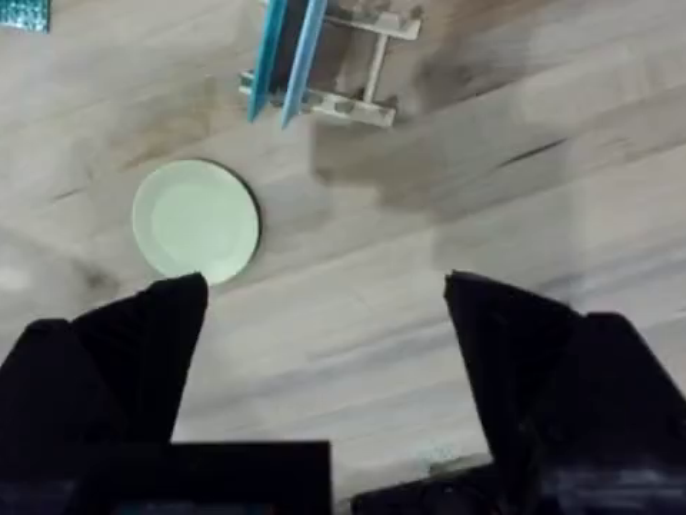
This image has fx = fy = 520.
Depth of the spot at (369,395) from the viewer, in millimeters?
About 502 mm.
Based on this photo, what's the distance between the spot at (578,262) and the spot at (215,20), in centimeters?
About 36.2 cm.
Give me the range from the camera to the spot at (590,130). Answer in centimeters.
About 42.1 cm.
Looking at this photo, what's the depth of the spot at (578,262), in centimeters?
About 45.2 cm.
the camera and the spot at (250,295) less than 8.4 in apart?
No.
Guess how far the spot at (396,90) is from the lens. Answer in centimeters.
About 42.2 cm.
